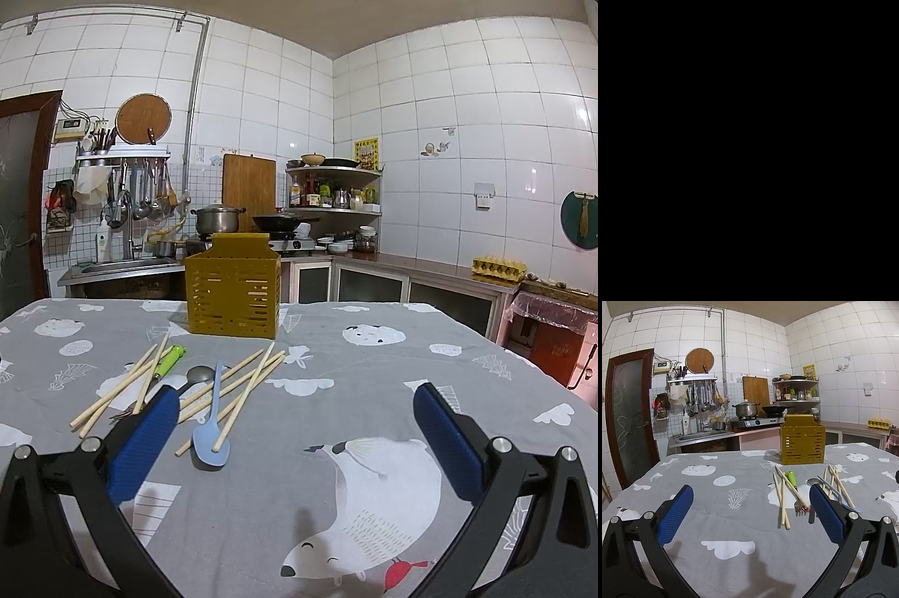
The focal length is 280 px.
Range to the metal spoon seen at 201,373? About 33.0 cm from the camera.
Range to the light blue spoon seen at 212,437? About 22.0 cm from the camera.
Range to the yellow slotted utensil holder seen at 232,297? About 44.8 cm from the camera.
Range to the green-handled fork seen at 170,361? About 34.5 cm from the camera.
